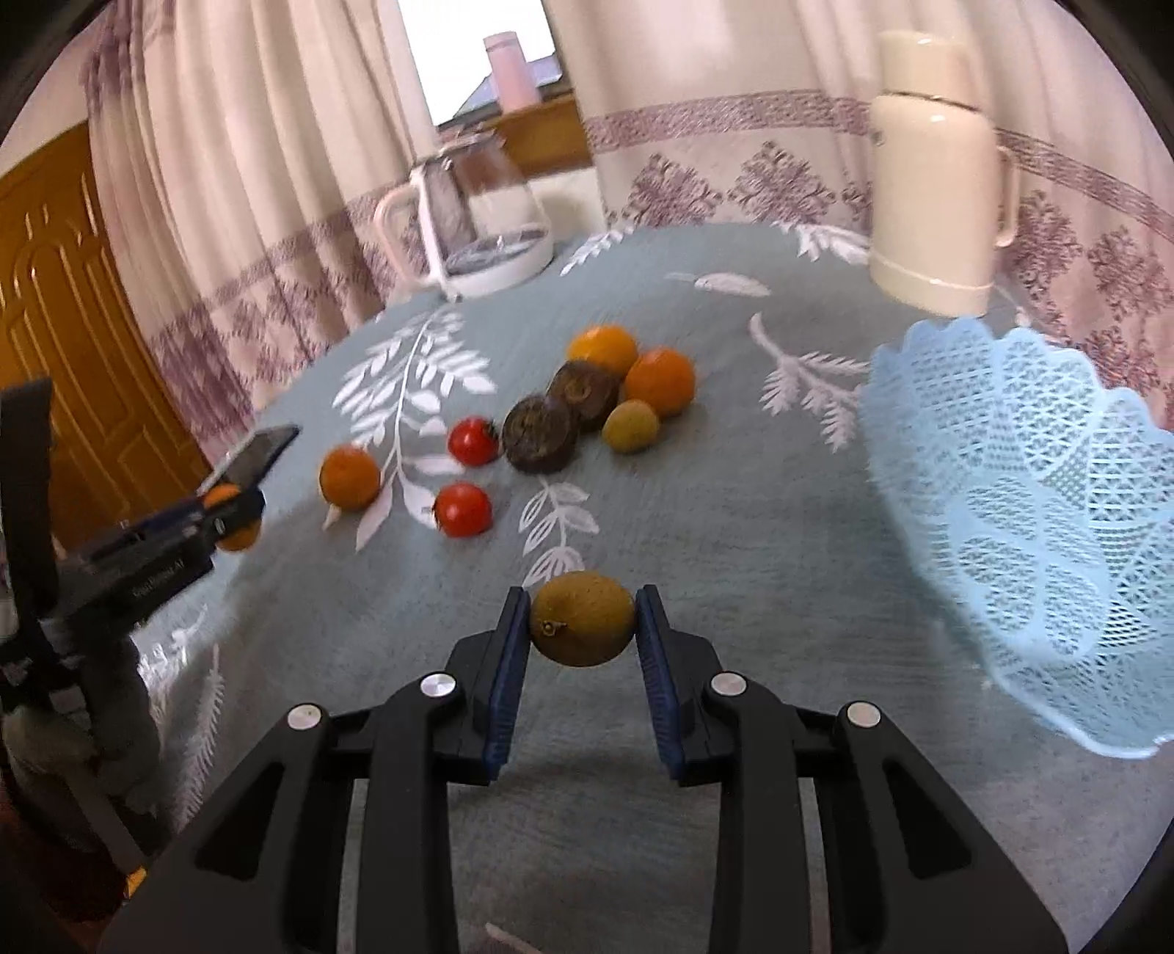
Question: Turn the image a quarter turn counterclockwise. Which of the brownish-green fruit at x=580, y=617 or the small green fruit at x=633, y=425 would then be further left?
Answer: The small green fruit.

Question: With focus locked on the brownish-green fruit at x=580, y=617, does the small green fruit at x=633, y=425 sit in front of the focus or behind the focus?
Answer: Behind the focus.

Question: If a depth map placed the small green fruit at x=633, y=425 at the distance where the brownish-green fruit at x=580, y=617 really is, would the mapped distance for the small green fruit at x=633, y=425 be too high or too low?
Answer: Too low.

